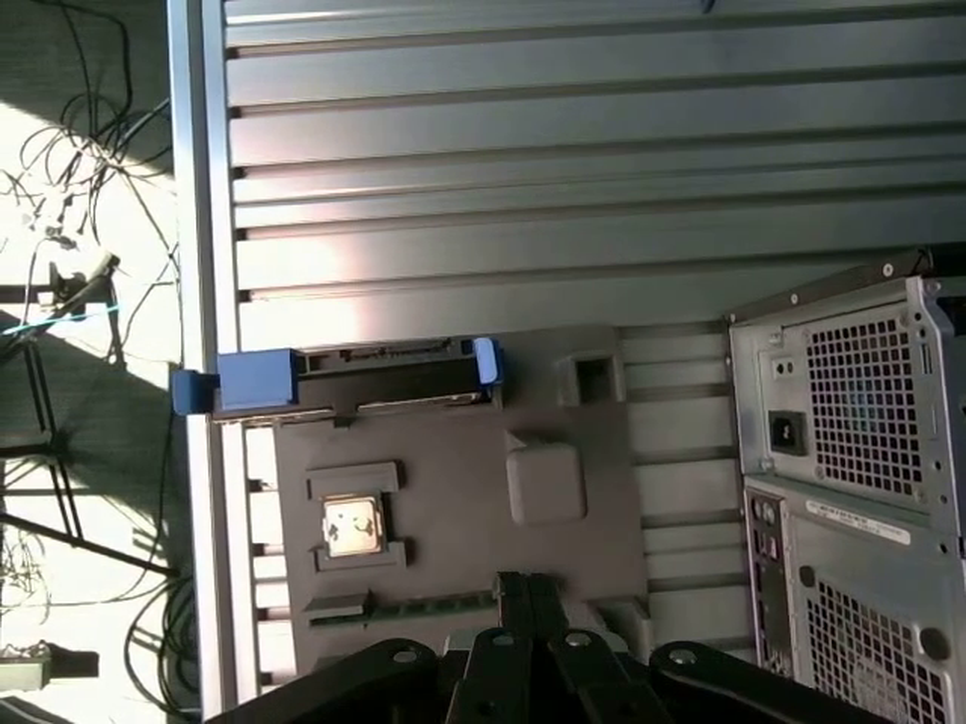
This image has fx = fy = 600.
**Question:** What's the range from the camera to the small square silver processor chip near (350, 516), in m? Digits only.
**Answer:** 0.352

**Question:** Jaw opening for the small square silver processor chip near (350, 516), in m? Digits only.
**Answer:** 0.035

